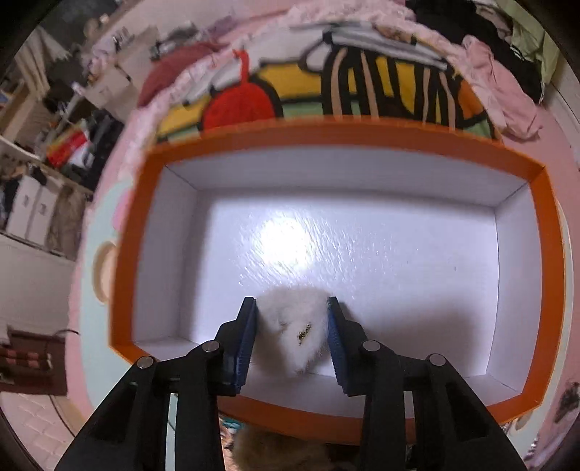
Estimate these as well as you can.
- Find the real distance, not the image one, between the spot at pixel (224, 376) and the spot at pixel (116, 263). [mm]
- It comes to 96 mm.
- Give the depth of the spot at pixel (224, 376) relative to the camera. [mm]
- It's about 67 mm away.
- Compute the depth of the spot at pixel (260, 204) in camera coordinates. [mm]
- The depth is 153 mm.
